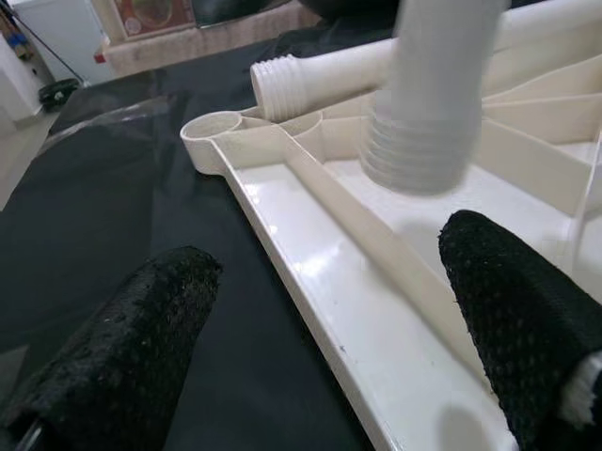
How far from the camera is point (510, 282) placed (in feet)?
0.237

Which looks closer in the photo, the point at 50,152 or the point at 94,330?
the point at 94,330

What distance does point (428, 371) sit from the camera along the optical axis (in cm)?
15.8

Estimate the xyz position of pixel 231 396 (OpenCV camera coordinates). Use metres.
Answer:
(-0.033, 0.078, 0.174)

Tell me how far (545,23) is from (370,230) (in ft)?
0.966

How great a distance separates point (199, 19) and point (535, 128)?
0.886 meters

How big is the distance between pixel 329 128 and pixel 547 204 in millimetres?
159

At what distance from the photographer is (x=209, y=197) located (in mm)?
309

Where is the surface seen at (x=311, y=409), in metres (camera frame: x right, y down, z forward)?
(0.003, 0.079, 0.164)

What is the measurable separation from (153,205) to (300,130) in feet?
0.444

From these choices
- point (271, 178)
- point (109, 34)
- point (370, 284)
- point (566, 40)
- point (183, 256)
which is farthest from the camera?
point (109, 34)

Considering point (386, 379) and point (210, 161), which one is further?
point (210, 161)

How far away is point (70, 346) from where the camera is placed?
61 mm

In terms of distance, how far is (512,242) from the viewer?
8.0cm

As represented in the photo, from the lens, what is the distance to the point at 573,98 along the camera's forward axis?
259 mm

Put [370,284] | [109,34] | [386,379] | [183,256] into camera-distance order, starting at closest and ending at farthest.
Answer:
1. [183,256]
2. [386,379]
3. [370,284]
4. [109,34]

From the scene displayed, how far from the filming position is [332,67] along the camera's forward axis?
31.0 centimetres

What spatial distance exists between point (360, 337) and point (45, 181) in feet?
1.216

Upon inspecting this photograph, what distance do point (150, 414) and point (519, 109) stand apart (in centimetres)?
29.3

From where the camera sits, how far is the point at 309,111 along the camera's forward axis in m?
0.321

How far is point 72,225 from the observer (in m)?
0.312

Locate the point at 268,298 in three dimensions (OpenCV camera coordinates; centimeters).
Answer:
(-2.0, 4.1, 21.6)

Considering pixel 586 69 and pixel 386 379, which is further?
pixel 586 69
